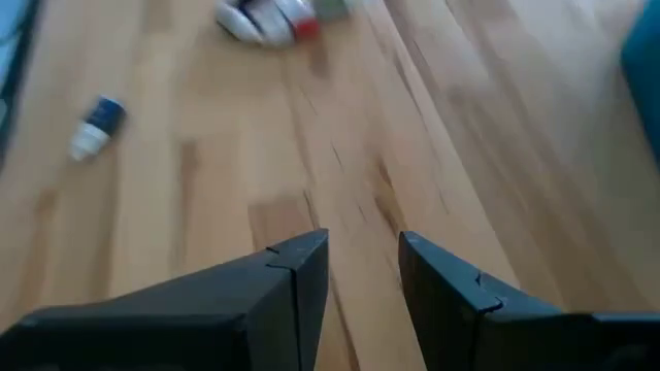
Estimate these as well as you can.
Question: Give the 3D distance separating the spot at pixel [438, 208] and the spot at pixel [265, 131].
[1] 12 mm
[2] 27 mm
[3] 58 mm
[4] 128 mm
Answer: [4]

Question: Please determine whether the spot at pixel [358, 338] is closer to the camera than the spot at pixel [326, 81].
[1] Yes
[2] No
Answer: [1]

Question: How far back from the lens is the spot at pixel [307, 39]?
[1] 271 mm
[2] 1027 mm
[3] 527 mm
Answer: [1]

Question: What's the 3D distance the spot at pixel [307, 39] to the spot at pixel [326, 81]?
[1] 89 mm
[2] 49 mm
[3] 163 mm
Answer: [2]

Question: Depth reading at the spot at pixel [265, 131]?
[1] 442 mm
[2] 67 mm
[3] 126 mm
[4] 236 mm
Answer: [4]

Question: Please compute the straight-line distance between the spot at pixel [590, 224] and the spot at pixel [358, 338].
[1] 213 mm
[2] 94 mm
[3] 321 mm
[4] 141 mm
Answer: [4]

